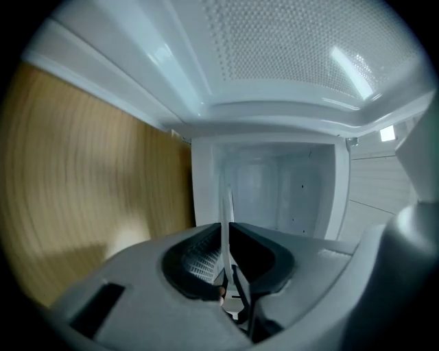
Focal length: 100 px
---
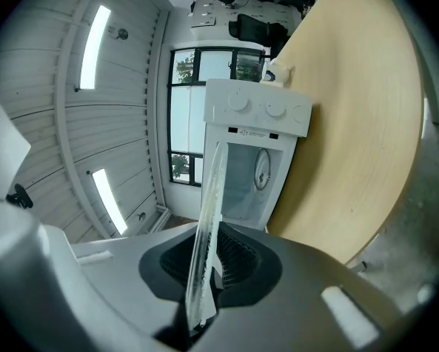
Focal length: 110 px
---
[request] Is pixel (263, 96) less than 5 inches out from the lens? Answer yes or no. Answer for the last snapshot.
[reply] No
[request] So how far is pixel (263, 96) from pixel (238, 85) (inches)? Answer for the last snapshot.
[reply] About 2.1 inches
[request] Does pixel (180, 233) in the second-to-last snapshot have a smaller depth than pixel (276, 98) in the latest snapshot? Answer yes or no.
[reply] Yes
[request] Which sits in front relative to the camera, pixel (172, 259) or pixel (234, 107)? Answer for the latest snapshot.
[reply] Pixel (172, 259)
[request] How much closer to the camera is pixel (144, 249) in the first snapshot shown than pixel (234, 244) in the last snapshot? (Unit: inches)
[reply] 1.0 inches
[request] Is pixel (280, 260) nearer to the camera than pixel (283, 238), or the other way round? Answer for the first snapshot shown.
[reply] Pixel (280, 260)
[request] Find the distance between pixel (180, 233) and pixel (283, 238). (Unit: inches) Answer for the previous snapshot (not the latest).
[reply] About 3.4 inches
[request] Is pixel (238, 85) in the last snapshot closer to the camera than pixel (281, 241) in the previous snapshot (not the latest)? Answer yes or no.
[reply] No
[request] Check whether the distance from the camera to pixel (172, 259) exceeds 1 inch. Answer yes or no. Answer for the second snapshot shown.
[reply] Yes
